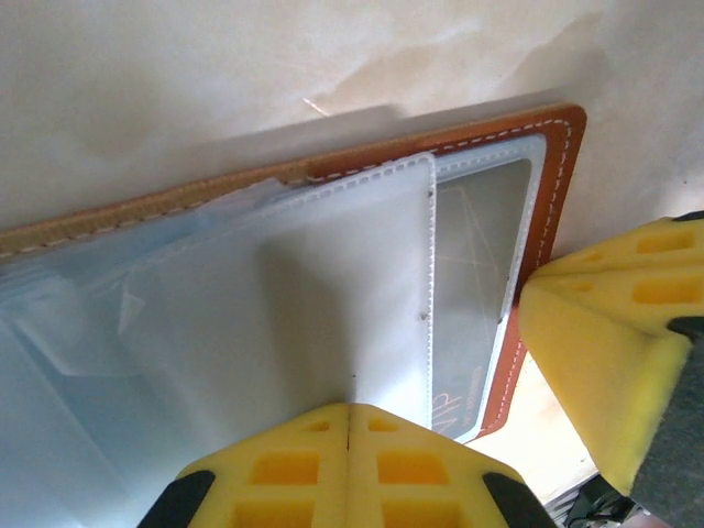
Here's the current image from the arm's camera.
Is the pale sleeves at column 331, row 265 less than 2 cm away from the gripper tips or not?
Nope
